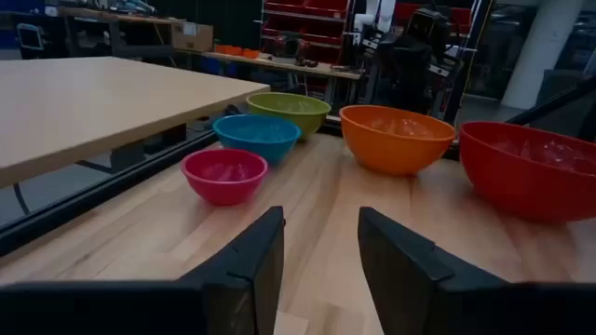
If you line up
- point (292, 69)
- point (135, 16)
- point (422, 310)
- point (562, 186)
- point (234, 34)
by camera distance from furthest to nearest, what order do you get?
point (234, 34) > point (135, 16) > point (292, 69) > point (562, 186) > point (422, 310)

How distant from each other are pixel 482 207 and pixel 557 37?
5.37 meters

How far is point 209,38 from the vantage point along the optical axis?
112.30 inches

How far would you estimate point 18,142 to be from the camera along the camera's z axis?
0.43m

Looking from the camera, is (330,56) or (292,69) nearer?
(292,69)

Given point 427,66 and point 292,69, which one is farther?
point 292,69

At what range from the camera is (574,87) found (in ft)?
1.94

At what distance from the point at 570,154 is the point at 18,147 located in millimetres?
886

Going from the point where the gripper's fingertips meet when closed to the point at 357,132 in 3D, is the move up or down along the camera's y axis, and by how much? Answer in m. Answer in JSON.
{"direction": "up", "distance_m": 0.085}

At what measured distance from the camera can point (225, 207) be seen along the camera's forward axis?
0.41m

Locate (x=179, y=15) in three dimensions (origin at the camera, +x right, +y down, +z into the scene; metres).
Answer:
(-1.502, -1.926, 3.715)

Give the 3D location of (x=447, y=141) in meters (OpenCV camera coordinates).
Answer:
(0.245, -0.047, 0.500)

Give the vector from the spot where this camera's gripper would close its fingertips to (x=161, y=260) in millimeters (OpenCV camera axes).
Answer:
(-153, 73, 199)

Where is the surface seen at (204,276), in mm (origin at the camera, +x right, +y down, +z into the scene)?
(-19, 21, 59)

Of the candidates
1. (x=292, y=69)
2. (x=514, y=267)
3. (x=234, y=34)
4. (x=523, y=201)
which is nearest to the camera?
(x=514, y=267)

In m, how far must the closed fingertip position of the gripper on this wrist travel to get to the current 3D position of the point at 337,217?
0.31

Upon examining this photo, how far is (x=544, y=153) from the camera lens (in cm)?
55.6

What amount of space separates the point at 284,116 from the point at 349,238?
0.987ft

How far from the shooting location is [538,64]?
439.6 cm

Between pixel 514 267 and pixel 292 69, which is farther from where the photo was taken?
pixel 292 69

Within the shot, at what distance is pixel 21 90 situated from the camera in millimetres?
665

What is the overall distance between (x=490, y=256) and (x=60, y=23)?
3827mm

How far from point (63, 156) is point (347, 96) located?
323.6cm

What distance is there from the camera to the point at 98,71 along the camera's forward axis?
0.95m

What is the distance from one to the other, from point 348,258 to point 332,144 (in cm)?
38.3

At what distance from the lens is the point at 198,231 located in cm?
35.7

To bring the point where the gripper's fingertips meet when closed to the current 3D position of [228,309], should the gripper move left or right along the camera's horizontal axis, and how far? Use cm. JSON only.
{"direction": "left", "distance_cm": 2.1}
